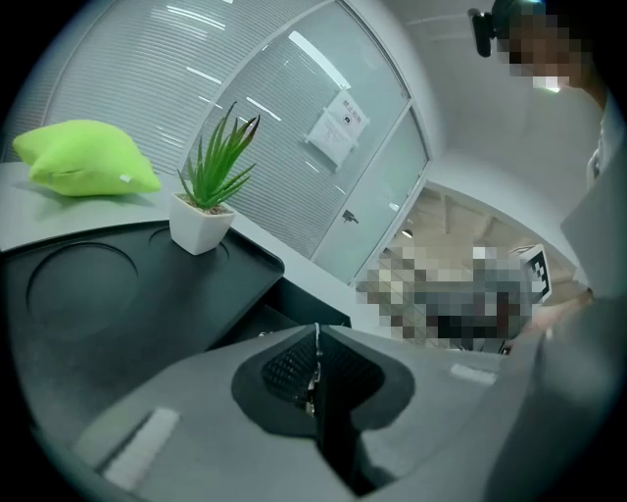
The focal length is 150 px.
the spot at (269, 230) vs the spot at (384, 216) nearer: spot at (269, 230)
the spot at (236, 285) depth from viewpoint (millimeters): 123
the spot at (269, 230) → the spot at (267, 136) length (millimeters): 565
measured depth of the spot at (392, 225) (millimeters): 1739
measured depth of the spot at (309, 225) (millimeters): 1102
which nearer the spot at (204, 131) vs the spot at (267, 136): spot at (204, 131)
